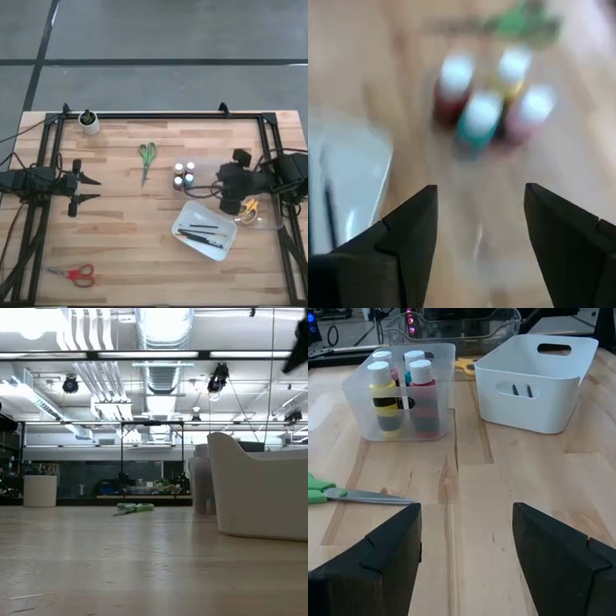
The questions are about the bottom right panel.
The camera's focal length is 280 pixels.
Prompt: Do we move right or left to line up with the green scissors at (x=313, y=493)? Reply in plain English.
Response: I'm going with left.

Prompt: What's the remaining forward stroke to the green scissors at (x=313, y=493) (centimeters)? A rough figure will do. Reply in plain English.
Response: 18cm or so.

